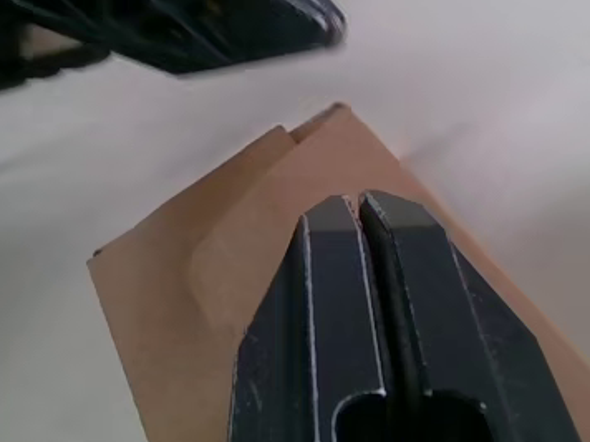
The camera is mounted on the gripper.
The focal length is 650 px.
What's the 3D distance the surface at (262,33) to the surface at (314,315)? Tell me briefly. Close to 6.5 cm.
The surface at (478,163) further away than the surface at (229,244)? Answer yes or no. yes
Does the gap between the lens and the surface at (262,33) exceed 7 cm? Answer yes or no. yes
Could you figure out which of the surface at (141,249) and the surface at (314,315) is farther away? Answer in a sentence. I think the surface at (141,249).
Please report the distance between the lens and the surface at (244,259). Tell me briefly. Around 13.2 cm.
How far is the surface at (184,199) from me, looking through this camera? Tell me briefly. 14.6 cm from the camera.
